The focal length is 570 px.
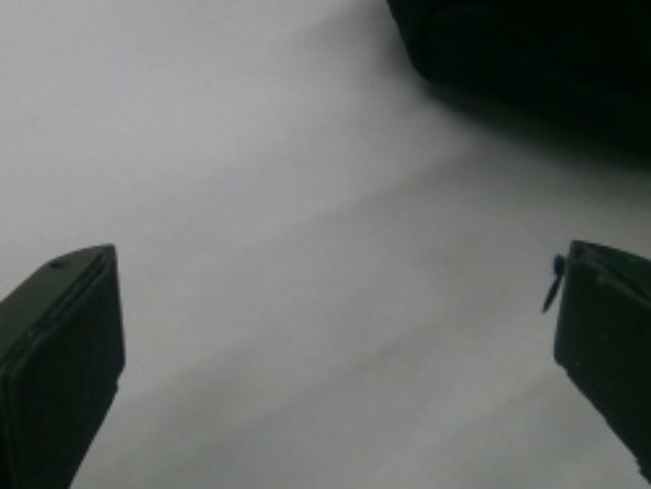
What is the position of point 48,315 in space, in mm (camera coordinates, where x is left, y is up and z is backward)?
(35, -9, -69)

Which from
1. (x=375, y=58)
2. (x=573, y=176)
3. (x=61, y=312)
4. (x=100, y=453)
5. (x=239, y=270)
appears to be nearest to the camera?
(x=61, y=312)

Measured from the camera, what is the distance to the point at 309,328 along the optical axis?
135 mm

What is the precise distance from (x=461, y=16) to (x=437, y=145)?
0.119ft

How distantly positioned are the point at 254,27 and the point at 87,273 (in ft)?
0.473

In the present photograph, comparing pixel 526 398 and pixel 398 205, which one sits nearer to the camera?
pixel 526 398

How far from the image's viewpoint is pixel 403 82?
0.189m

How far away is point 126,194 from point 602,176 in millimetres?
137

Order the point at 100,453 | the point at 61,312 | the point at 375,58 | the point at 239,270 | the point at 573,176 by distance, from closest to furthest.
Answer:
1. the point at 61,312
2. the point at 100,453
3. the point at 239,270
4. the point at 573,176
5. the point at 375,58

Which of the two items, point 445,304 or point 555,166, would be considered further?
point 555,166

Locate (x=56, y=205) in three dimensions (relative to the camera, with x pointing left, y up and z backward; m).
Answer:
(0.073, 0.011, -0.148)

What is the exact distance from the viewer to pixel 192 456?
116mm

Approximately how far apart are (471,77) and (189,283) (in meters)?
0.102

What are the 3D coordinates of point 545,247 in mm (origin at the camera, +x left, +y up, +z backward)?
(-58, -1, -155)

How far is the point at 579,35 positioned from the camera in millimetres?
151

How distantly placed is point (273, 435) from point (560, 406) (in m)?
0.064

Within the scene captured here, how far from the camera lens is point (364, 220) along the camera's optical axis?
0.154m

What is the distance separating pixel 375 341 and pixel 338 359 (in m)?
0.010

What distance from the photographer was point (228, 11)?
8.01 inches

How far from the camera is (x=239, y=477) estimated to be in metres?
0.114

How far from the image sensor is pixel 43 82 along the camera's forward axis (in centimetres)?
17.5

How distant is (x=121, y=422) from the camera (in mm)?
118
